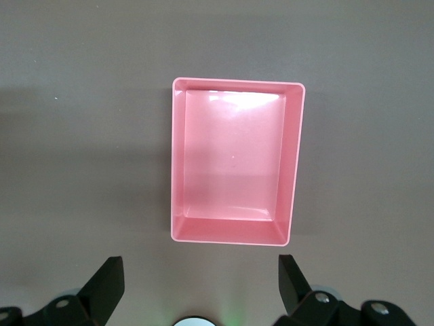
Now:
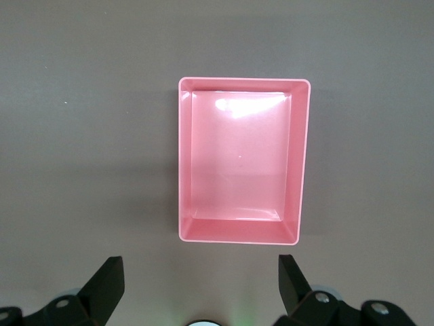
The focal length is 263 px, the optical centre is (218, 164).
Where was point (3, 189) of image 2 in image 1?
out of view
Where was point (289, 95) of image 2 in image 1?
[284, 97]
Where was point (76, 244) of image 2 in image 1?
[66, 241]
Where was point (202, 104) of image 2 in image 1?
[196, 104]
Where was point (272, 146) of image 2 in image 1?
[265, 147]
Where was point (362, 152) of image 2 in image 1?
[353, 155]
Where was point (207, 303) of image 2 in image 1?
[198, 301]
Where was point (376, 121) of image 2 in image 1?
[368, 124]
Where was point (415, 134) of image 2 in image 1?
[405, 138]
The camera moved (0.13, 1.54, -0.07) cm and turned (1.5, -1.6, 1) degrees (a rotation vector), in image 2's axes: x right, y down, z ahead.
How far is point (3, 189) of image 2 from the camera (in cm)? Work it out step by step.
In image 1: out of view, so can't triangulate
Depth by eye ≈ 63.6 cm
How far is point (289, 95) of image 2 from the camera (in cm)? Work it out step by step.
In image 1: (284, 97)
Lens distortion: small
With the camera's turn undone = (284, 97) rotated by (-1.5, 1.6, -1) degrees = (290, 103)
Shift in y = 103 - 95 = 8 px, too small to triangulate
Depth by eye ≈ 57.1 cm
